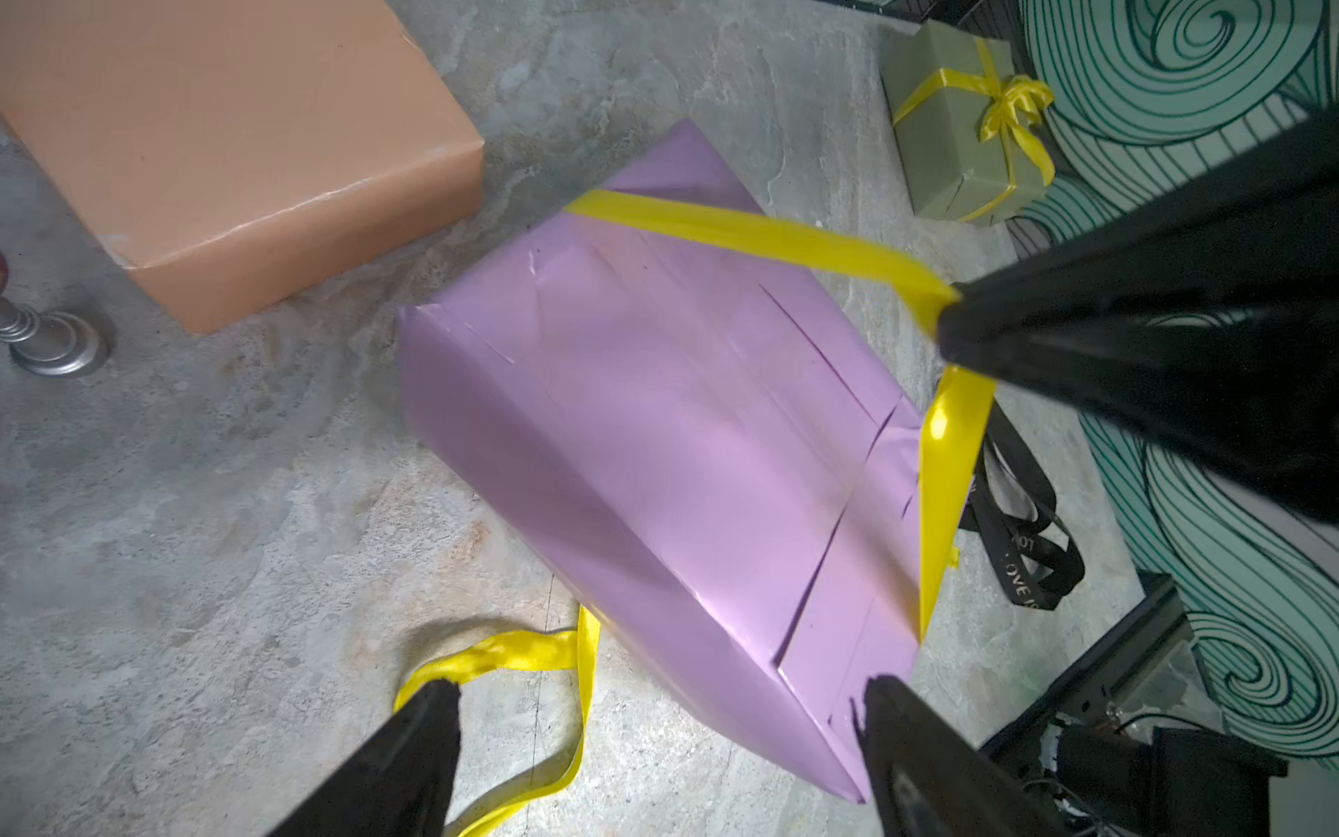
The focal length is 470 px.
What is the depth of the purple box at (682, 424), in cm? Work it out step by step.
True span ≈ 23.3 cm
Edges: (507, 244), (913, 660)
Span in pixels = √((913 - 507)² + (660 - 244)²) = 581 px
Depth = focal length × true span / span in pixels = 470 × 23.3 / 581 = 18.8 cm
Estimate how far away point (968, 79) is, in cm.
48.2
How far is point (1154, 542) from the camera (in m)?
0.57
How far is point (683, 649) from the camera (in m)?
0.20
